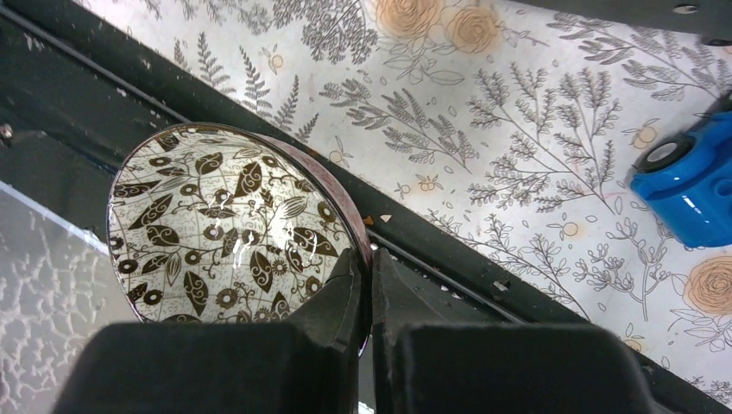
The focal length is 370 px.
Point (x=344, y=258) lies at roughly 12.9 centimeters from the camera.
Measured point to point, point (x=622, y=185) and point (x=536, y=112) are 7.0 centimeters apart.
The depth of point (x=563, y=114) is 22.3 centimeters.
